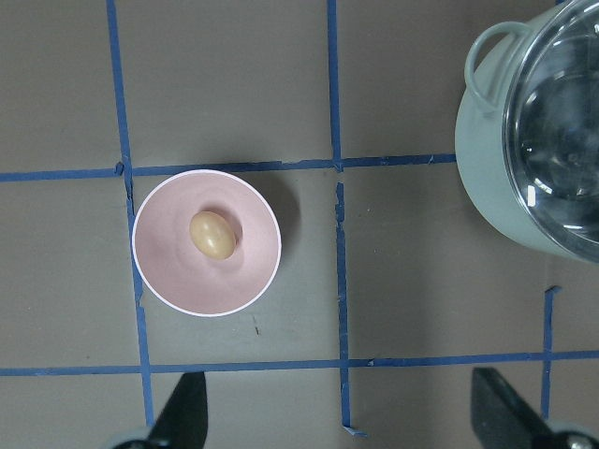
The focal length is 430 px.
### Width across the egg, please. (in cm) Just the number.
4.2

